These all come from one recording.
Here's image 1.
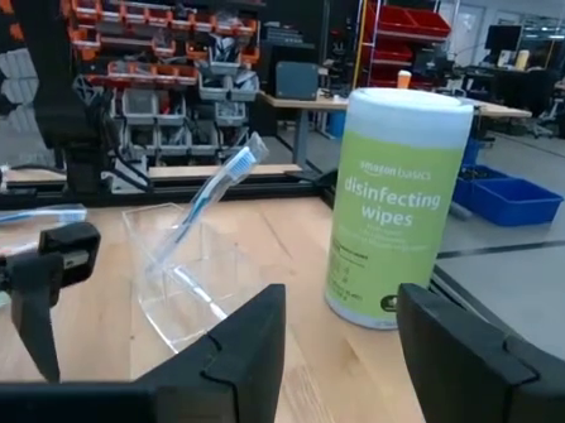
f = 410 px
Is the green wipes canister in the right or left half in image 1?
right
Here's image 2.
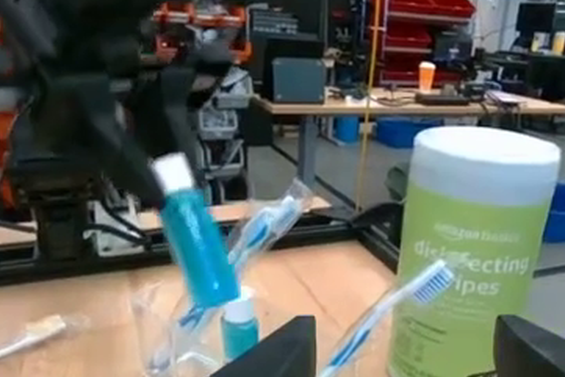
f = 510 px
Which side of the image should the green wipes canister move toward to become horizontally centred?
left
